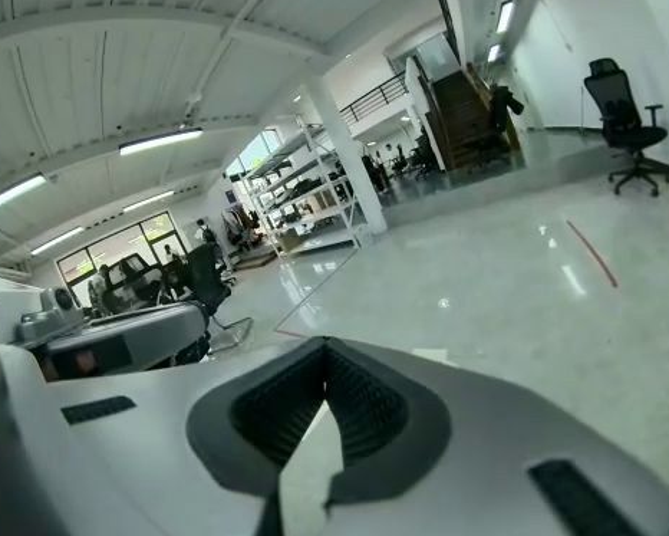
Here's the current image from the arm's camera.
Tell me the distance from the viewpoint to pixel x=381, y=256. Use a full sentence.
Pixel x=381, y=256 lies at roughly 2.42 metres from the camera.
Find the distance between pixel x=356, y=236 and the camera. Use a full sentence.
Along the camera's viewing axis, pixel x=356, y=236 is 2.95 metres out.
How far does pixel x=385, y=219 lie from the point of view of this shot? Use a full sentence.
The camera's distance to pixel x=385, y=219 comes out to 3.26 metres.
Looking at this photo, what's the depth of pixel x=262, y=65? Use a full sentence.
From the viewpoint of this photo, pixel x=262, y=65 is 2.01 metres away.
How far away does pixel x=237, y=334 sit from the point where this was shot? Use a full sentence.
From the lens, pixel x=237, y=334 is about 2.13 metres away.
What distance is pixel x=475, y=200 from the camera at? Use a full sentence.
From where the picture was taken, pixel x=475, y=200 is about 2.37 metres away.
